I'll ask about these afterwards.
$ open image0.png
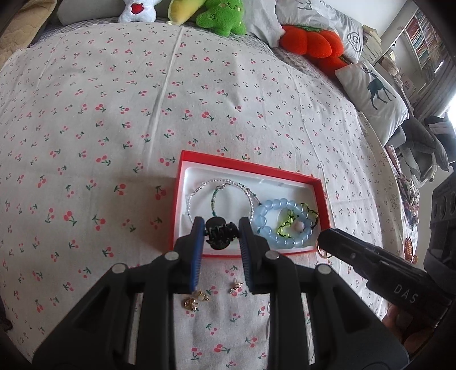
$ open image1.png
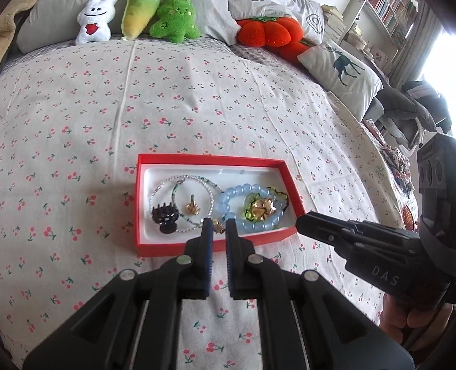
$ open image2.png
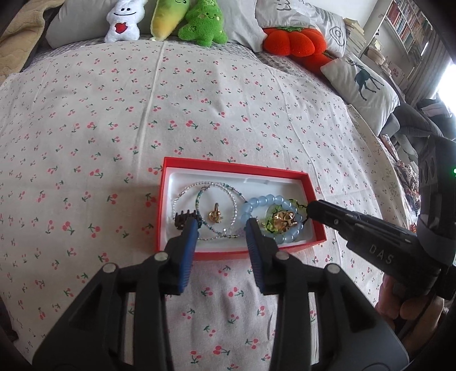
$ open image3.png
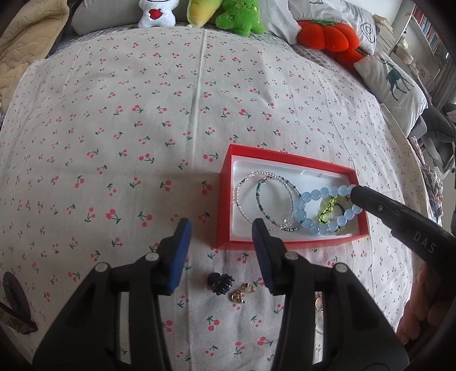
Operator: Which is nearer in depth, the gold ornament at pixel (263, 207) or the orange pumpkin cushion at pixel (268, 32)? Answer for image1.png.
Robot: Of the two, the gold ornament at pixel (263, 207) and the orange pumpkin cushion at pixel (268, 32), the one nearest the camera is the gold ornament.
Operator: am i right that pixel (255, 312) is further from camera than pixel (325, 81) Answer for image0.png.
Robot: no
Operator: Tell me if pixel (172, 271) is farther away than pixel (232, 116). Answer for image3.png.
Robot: no
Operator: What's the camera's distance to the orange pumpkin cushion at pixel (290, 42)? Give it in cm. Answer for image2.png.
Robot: Along the camera's viewing axis, the orange pumpkin cushion at pixel (290, 42) is 53 cm out.
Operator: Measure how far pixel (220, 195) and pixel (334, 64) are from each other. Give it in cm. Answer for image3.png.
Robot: The estimated distance from pixel (334, 64) to pixel (220, 195) is 75 cm.
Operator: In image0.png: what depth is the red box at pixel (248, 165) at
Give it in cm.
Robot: The photo places the red box at pixel (248, 165) at a depth of 18 cm.
